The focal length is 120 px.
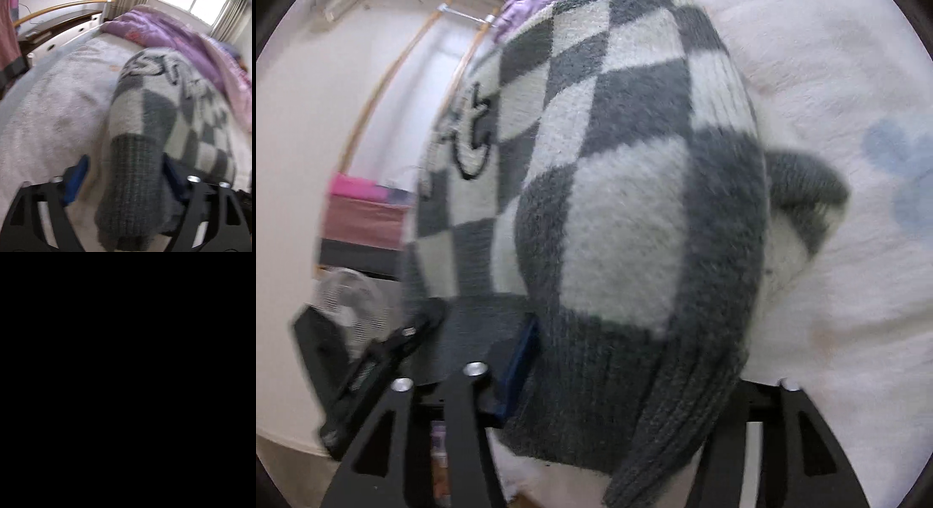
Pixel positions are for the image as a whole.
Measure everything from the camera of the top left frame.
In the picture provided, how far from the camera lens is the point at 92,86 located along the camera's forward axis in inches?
10.49

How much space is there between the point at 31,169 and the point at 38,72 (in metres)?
0.27

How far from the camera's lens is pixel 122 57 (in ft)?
1.17

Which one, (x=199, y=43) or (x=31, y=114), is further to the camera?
(x=199, y=43)

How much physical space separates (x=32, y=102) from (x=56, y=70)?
11.5cm

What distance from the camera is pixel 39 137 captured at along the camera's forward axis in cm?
18.8

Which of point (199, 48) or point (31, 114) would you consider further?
point (199, 48)

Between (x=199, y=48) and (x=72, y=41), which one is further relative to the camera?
(x=199, y=48)

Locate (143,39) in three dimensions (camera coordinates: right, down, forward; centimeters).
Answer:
(7.8, -39.4, 43.6)

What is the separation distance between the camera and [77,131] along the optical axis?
21.6 centimetres

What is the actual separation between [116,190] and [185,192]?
52mm

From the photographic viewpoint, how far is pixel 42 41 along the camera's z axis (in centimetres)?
64.1

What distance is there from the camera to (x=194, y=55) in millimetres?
439

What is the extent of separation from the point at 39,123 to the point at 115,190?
21.1 cm

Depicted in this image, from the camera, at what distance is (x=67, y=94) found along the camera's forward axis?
239mm

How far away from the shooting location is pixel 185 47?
0.44 metres

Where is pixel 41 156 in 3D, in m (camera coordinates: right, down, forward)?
(-0.158, 0.058, 0.176)
